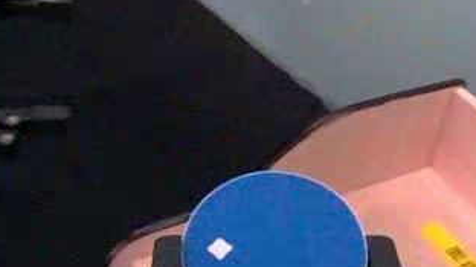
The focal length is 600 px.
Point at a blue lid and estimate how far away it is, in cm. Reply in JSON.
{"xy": [275, 255], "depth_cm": 14.8}
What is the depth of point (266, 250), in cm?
14.9
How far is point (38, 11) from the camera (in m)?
0.345
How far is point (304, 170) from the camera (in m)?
0.287
